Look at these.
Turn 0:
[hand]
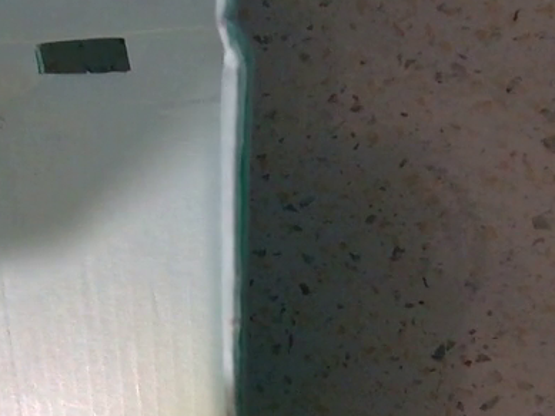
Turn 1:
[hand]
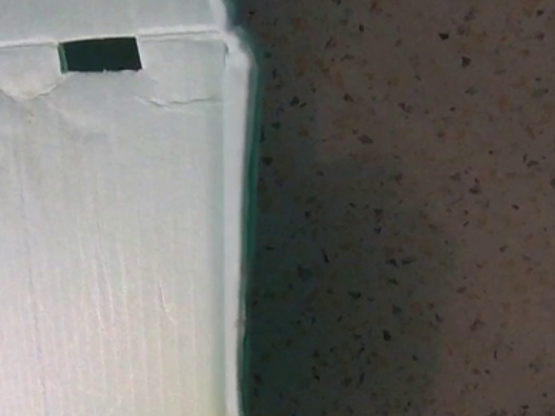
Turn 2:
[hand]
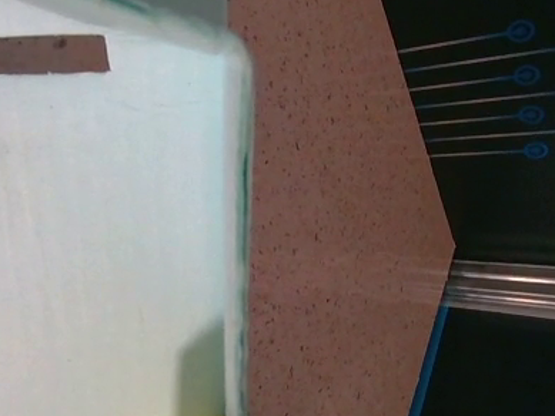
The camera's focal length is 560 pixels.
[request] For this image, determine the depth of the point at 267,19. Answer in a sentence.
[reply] The camera sees the point at 267,19 at a depth of 29.2 cm.
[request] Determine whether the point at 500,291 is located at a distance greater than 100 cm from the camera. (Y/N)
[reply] N
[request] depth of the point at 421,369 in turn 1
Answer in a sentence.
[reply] In camera coordinates, the point at 421,369 in turn 1 has a depth of 15.1 cm.
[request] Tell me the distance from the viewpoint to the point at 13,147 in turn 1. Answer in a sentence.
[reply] Measured from the camera, the point at 13,147 in turn 1 is 11.4 cm away.
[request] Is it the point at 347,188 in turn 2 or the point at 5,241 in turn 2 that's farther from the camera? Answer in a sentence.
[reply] Checking the point at 347,188 in turn 2 against the point at 5,241 in turn 2, the farther from the camera turns out to be the point at 347,188 in turn 2.
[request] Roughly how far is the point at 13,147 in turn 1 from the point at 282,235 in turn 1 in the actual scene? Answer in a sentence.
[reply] The distance separating the point at 13,147 in turn 1 and the point at 282,235 in turn 1 is roughly 7.3 cm.
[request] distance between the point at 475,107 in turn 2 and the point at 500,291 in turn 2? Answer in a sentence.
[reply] The point at 475,107 in turn 2 and the point at 500,291 in turn 2 sit about 22.0 cm from each other.
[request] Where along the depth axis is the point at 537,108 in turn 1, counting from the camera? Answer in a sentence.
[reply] The distance from the camera to the point at 537,108 in turn 1 is 14.7 cm.
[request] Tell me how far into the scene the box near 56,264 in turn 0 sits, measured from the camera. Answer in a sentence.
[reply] Judging by eye, the box near 56,264 in turn 0 is 10.9 cm from the camera.
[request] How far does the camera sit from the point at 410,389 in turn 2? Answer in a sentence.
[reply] Relative to the camera, the point at 410,389 in turn 2 sits at a depth of 49.7 cm.
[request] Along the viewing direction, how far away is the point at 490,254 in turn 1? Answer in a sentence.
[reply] The point at 490,254 in turn 1 is at a depth of 14.9 cm.
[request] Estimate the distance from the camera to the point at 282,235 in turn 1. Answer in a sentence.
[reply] Seen from the camera, the point at 282,235 in turn 1 lies at a depth of 15.5 cm.
